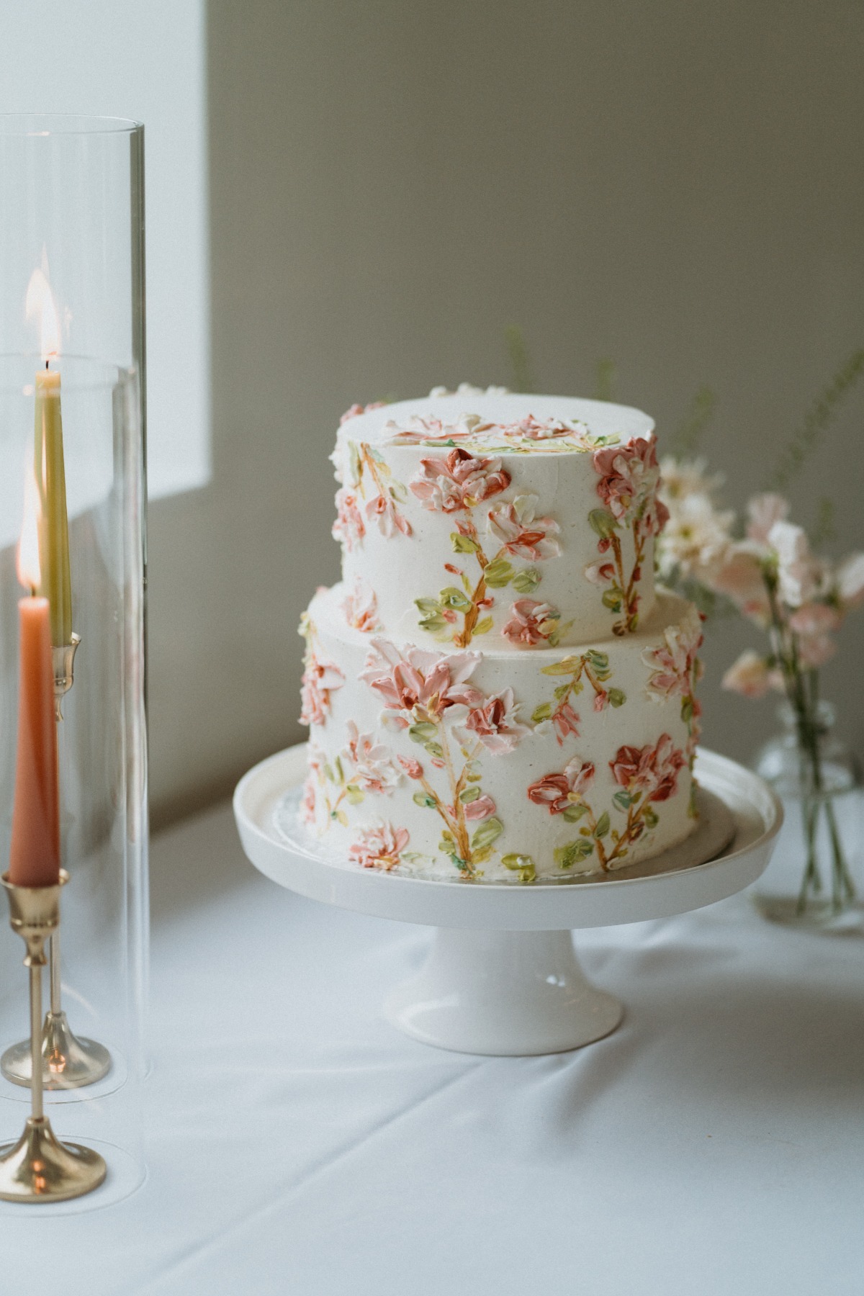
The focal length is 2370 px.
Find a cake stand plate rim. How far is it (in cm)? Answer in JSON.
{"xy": [505, 896], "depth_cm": 120.5}
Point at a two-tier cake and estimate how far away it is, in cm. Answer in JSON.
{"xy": [499, 644], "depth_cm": 123.7}
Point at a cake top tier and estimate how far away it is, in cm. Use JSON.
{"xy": [496, 518], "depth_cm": 121.3}
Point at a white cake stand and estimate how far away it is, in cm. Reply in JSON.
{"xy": [515, 923], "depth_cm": 121.2}
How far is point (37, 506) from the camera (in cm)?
106.2
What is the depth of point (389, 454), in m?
1.232
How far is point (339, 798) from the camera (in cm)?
128.0
